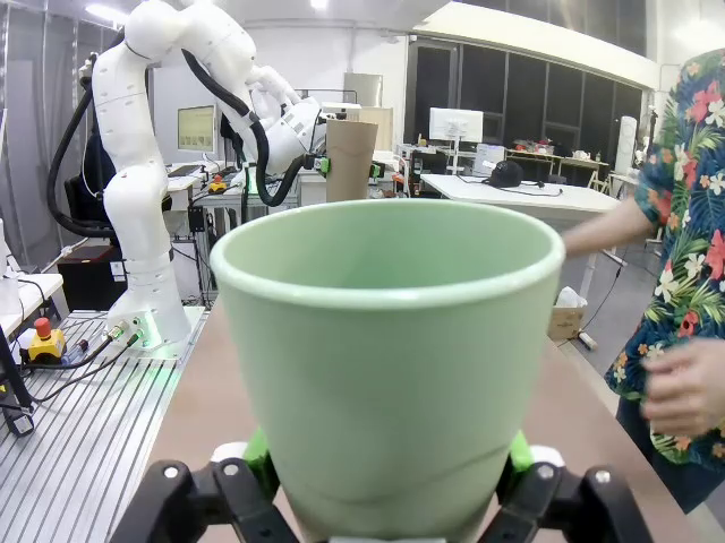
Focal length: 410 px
point (361,376) depth (from camera)	0.06 m.
more remote of point (607,296) and point (137,352)	Point (607,296).
point (638,307)-point (440,158) closer to camera	Point (638,307).
depth at point (315,28)	5.10 m.
